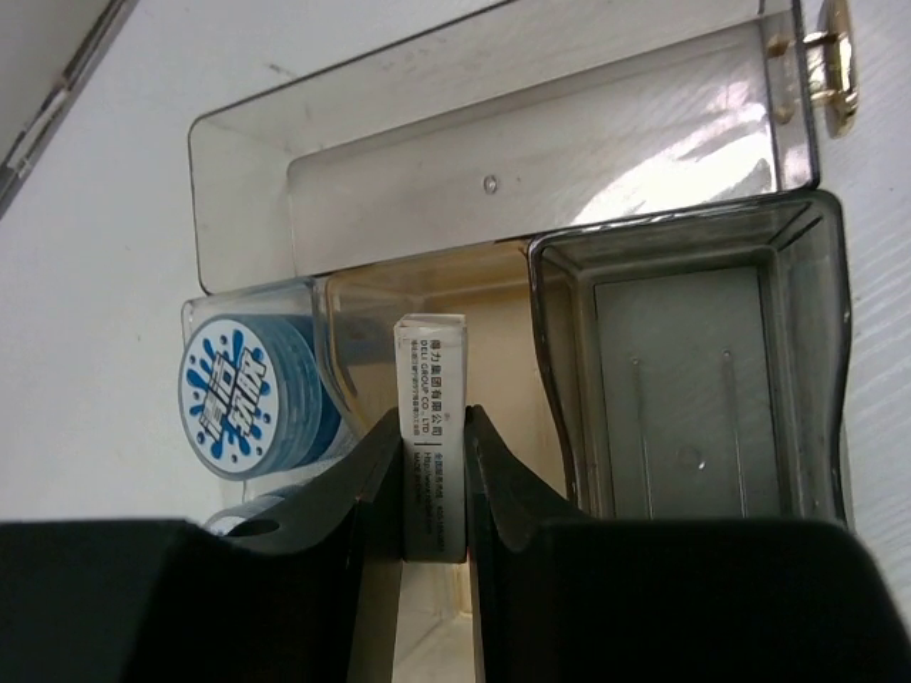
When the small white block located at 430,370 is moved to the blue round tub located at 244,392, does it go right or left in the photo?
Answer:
left
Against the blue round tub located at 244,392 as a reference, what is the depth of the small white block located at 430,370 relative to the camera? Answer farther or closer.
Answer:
closer
